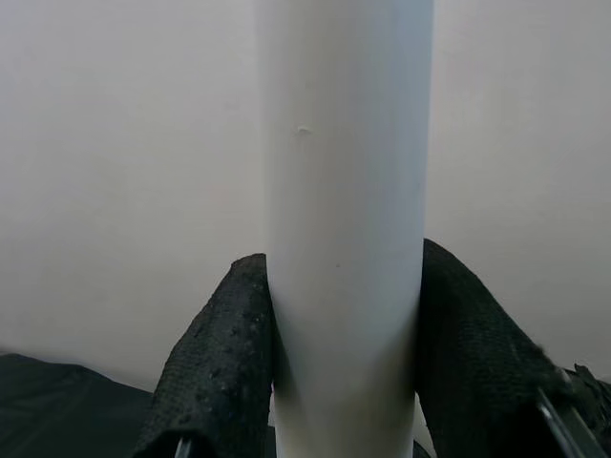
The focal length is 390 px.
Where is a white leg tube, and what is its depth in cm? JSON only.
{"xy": [345, 64], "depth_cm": 5.8}
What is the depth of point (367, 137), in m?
0.060
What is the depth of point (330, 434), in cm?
7.8
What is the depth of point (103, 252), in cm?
44.4
